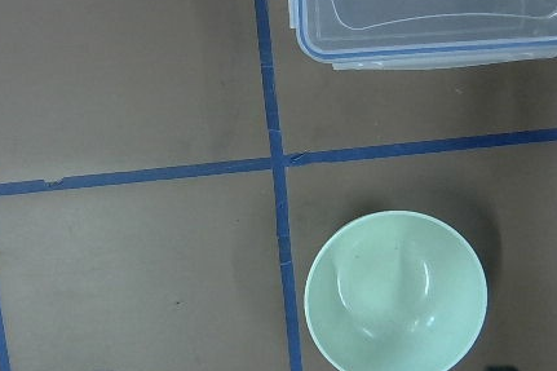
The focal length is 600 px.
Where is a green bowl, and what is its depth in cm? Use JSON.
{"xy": [397, 288], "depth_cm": 49.6}
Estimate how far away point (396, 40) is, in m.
0.40
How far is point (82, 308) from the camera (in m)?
0.50
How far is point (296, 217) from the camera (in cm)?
49.5
